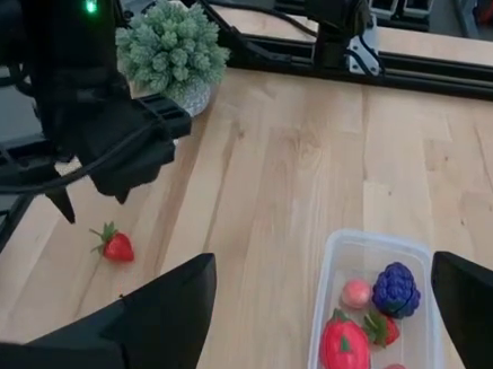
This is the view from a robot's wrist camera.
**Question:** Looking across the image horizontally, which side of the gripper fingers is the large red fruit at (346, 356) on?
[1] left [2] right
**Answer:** [2]

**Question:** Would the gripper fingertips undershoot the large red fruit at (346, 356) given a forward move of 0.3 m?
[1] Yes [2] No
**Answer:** [2]

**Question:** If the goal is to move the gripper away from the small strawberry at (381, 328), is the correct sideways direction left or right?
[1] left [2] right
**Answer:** [1]

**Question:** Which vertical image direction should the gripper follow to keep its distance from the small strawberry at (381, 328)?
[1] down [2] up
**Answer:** [2]

